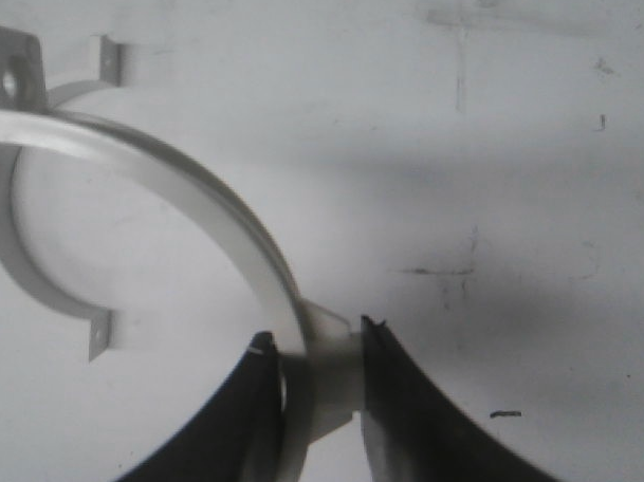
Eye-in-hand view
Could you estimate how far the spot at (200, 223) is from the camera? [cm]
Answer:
10.1 cm or so.
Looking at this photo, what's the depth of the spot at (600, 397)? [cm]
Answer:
I'd estimate 26.6 cm.
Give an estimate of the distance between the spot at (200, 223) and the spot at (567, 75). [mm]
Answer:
It comes to 219 mm.
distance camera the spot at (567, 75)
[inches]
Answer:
Close to 9.9 in.
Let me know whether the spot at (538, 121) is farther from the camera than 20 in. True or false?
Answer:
false
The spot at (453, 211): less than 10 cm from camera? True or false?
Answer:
false
